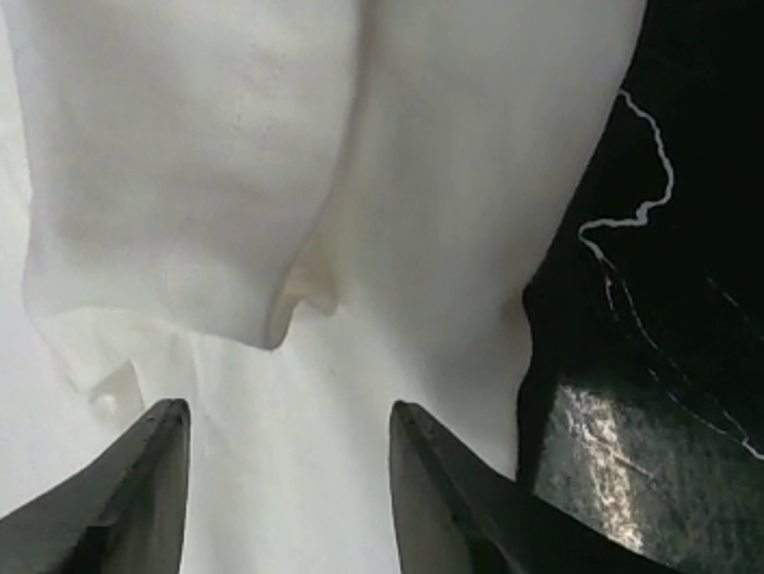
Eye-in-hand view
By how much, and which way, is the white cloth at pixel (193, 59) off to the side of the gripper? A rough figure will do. 16 mm to the left.
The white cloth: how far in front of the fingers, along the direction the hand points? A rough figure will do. 50 mm.
